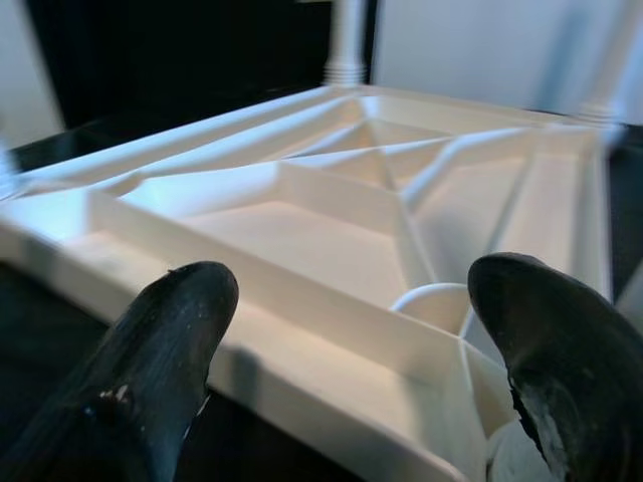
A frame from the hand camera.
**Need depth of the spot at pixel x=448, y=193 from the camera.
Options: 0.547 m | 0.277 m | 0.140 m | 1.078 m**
0.277 m

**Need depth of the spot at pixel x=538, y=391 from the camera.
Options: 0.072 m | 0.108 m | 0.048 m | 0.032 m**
0.072 m

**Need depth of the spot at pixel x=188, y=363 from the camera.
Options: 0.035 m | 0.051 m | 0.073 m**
0.073 m

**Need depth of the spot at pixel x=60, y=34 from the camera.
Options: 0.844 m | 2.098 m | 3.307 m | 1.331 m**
0.844 m

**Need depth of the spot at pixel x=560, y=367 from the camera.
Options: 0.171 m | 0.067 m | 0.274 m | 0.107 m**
0.067 m

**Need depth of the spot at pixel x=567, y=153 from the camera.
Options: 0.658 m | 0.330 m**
0.330 m

